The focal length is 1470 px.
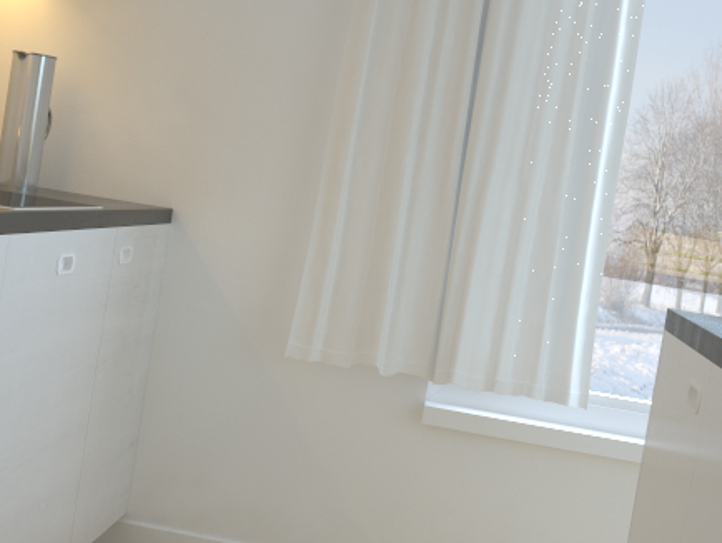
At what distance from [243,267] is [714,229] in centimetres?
125

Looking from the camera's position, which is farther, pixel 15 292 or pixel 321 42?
pixel 321 42

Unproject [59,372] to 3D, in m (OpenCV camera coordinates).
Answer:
(-0.64, 0.21, 3.10)

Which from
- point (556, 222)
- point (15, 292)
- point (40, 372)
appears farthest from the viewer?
point (556, 222)

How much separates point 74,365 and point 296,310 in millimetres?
834

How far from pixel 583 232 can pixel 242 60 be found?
3.32 ft

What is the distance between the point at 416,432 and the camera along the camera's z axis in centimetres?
397

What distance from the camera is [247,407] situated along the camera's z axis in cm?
401

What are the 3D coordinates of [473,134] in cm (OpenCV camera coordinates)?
(29, -35, 382)

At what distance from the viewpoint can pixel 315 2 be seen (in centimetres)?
394

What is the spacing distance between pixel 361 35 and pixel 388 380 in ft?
3.01

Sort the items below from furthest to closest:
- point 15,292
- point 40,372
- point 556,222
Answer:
point 556,222 → point 40,372 → point 15,292

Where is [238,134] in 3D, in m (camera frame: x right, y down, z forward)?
(-0.33, -0.37, 3.98)

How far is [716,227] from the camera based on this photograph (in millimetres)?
3981

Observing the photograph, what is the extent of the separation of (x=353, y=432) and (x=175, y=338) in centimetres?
55

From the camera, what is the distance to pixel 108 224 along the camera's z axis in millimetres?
3318

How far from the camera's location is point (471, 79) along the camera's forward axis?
3.84 meters

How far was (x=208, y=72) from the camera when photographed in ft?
13.0

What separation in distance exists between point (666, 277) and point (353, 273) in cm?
83

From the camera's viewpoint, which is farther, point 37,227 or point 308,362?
point 308,362

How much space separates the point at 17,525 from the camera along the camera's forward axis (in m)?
2.97

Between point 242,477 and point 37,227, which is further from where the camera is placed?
point 242,477

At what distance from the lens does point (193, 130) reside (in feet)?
13.1
